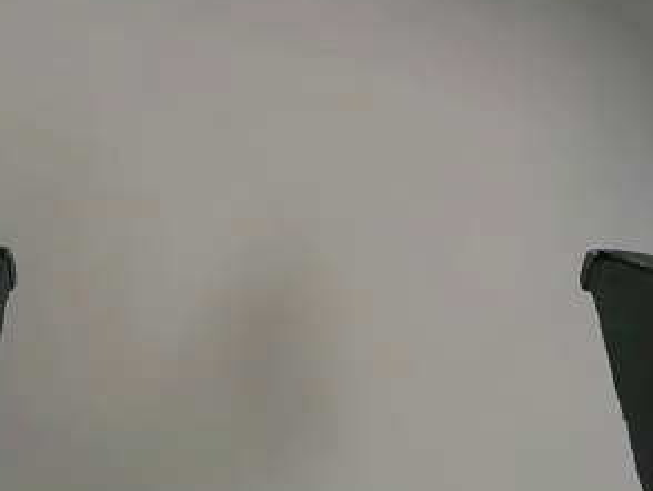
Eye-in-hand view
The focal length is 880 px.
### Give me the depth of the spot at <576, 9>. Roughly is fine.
28 cm

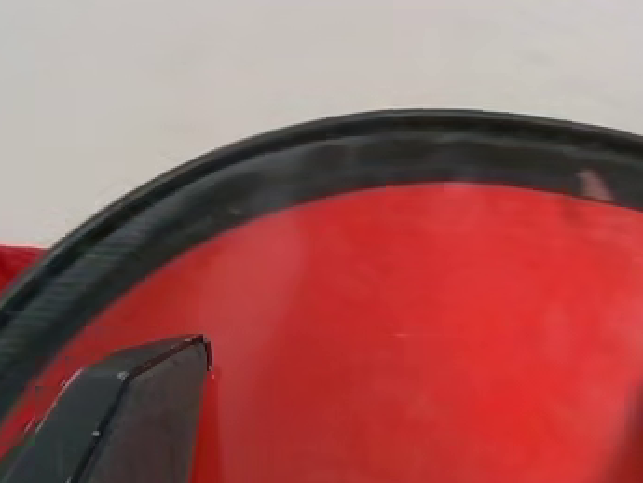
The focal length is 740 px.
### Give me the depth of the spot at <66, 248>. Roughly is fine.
12 cm

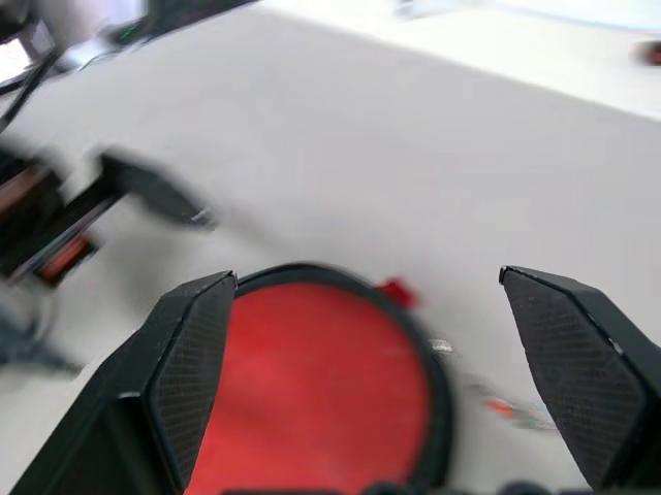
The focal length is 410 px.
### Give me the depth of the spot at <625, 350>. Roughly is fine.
6 cm

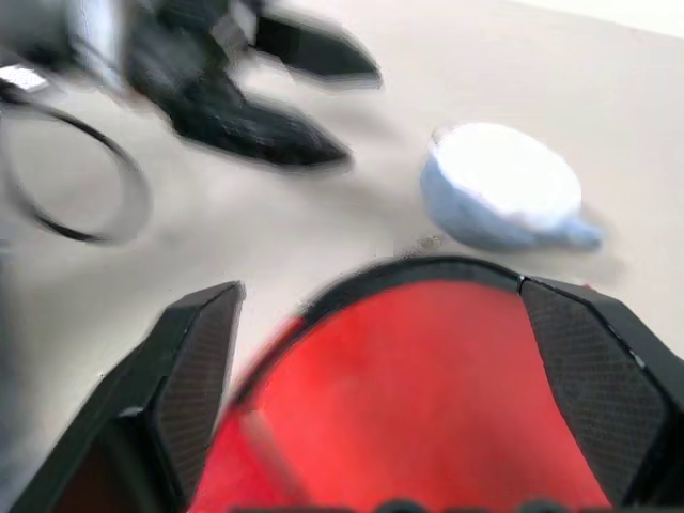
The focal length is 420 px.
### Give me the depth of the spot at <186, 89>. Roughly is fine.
17 cm

